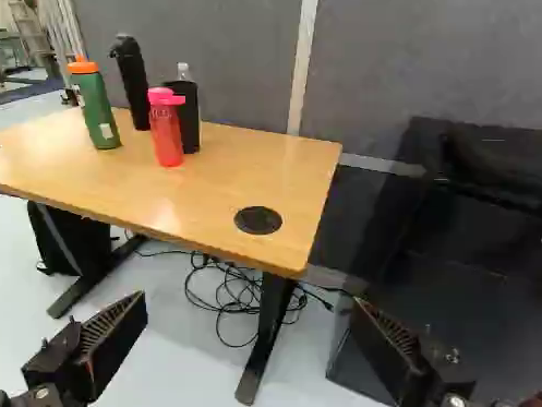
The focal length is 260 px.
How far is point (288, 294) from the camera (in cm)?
114.1
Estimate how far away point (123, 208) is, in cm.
52.7
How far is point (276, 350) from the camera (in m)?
0.996
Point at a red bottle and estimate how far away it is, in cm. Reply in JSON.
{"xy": [164, 100], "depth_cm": 58.3}
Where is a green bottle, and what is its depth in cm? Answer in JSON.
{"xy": [86, 76], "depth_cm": 63.0}
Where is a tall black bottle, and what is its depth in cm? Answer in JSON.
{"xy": [124, 49], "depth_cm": 73.2}
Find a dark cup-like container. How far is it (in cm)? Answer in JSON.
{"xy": [188, 111], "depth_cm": 68.0}
